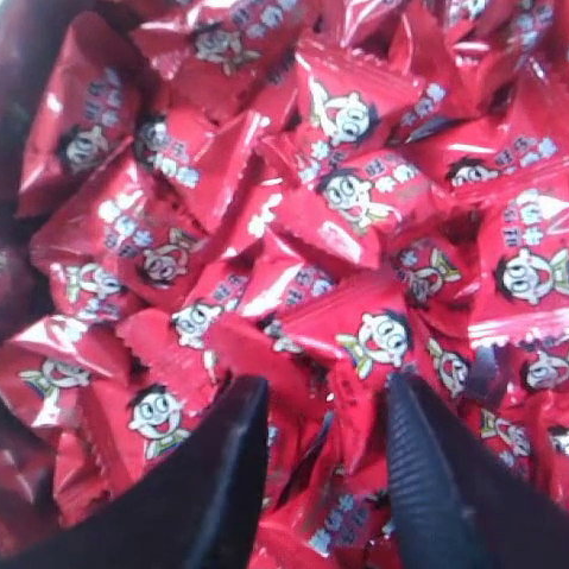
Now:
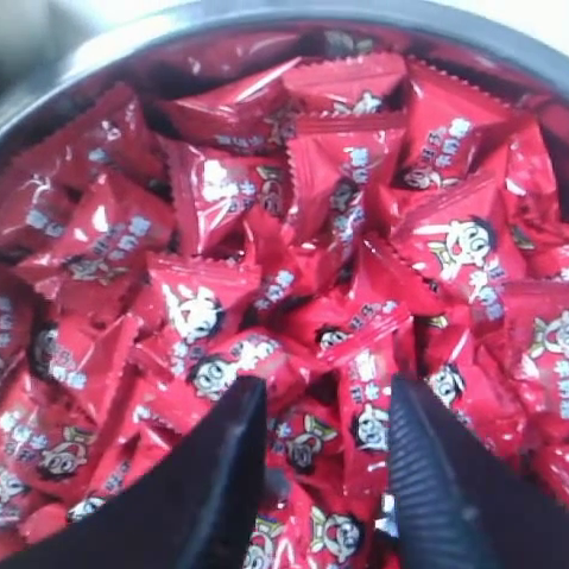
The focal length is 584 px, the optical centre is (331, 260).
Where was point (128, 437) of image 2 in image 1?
[240, 250]
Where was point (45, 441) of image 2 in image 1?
[149, 239]
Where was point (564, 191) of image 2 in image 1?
out of view
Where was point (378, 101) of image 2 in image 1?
out of view
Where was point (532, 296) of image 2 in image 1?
out of view
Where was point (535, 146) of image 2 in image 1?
out of view
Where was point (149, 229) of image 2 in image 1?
[295, 6]
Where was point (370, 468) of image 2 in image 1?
[507, 312]
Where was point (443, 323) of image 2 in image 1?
out of view
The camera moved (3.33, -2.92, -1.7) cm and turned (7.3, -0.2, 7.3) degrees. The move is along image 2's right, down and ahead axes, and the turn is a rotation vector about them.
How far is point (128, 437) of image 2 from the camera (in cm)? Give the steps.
Match in image 1: (240, 250)
Lens distortion: small
Corrected for the turn = (240, 250) rotated by (-7.3, 0.2, -7.3) degrees = (246, 336)
Parallax in x = 246 - 128 = 118 px
Pixels from centre = 246 - 331 = -85 px
Depth = (focal length × move right - pixels from centre × move ahead) / parallax = (584 × 3.33 - (-85) × (-1.7)) / 118 = (1944.72 - 144.5) / 118 = 1800.22 / 118 = 15.3 cm
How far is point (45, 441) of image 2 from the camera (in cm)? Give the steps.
Match in image 1: (149, 239)
Lens distortion: small
Corrected for the turn = (149, 239) rotated by (-7.3, 0.2, -7.3) degrees = (154, 337)
Parallax in x = 154 - 45 = 109 px
Pixels from centre = 154 - 331 = -177 px
Depth = (focal length × move right - pixels from centre × move ahead) / parallax = (584 × 3.33 - (-177) × (-1.7)) / 109 = (1944.72 - 300.9) / 109 = 1643.82 / 109 = 15.1 cm
